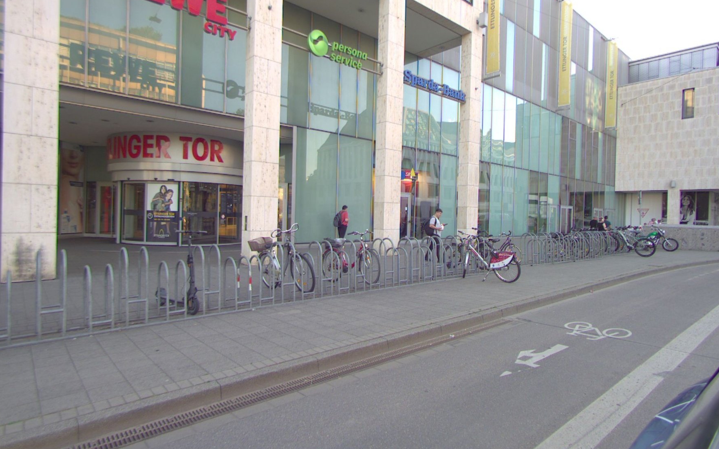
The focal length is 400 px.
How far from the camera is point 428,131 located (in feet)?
68.0

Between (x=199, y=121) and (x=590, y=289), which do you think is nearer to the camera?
(x=590, y=289)

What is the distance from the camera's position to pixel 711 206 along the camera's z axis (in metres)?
37.7

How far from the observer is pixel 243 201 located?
35.8 ft

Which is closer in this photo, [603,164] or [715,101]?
[715,101]

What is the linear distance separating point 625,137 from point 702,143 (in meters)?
5.76

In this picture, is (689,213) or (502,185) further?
(689,213)

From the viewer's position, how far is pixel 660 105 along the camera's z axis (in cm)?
3748

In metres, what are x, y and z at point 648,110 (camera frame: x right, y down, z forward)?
(26.55, -10.15, 38.11)

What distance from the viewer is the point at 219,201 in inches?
629

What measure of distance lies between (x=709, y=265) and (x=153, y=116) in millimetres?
18524

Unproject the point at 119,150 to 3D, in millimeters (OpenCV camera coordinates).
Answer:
(-9114, -2710, 14918)

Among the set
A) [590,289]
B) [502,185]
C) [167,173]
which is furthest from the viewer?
[502,185]

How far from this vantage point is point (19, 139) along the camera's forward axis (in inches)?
293

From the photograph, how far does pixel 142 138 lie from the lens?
14519 millimetres

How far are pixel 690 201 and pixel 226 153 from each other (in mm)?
42581

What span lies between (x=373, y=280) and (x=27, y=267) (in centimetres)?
678

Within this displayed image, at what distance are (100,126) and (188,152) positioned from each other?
121 inches

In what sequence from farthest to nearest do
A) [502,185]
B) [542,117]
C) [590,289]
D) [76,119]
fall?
1. [542,117]
2. [502,185]
3. [76,119]
4. [590,289]

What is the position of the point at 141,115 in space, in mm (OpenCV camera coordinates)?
(-6951, -3317, 12521)

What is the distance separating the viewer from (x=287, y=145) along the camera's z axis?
1678cm

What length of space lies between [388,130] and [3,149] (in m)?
10.4

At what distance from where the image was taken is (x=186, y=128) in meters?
14.3
